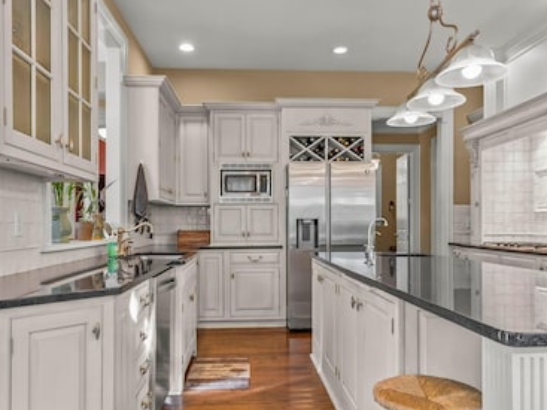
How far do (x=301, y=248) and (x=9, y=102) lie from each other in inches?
158

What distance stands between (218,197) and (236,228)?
419 millimetres

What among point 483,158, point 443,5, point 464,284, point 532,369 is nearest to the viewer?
point 532,369

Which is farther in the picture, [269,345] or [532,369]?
[269,345]

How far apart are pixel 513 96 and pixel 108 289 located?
16.8 ft

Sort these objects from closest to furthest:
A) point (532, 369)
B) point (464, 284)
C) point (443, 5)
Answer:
1. point (532, 369)
2. point (464, 284)
3. point (443, 5)

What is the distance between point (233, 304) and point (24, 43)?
395 centimetres

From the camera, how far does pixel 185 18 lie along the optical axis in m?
4.62

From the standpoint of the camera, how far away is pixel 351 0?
4333 millimetres

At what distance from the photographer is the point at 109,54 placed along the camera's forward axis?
14.7 ft

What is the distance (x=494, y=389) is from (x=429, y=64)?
5647mm

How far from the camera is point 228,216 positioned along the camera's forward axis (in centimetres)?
561

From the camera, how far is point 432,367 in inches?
68.9

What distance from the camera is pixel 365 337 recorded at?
2.24 meters

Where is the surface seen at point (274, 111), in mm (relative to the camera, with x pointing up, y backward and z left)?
(1102, -5740, -11)

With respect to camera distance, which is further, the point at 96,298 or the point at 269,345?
the point at 269,345

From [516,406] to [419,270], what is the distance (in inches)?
48.2

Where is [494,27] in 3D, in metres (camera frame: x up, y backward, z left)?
(1.77, -4.97, -2.20)

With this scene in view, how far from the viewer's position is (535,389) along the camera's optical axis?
1.04m

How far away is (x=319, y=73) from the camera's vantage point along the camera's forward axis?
20.5 feet

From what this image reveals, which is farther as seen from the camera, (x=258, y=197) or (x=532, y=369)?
(x=258, y=197)

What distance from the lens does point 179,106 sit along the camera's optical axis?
5617 millimetres

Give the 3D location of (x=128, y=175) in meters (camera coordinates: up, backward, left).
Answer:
(0.28, -4.62, 1.39)
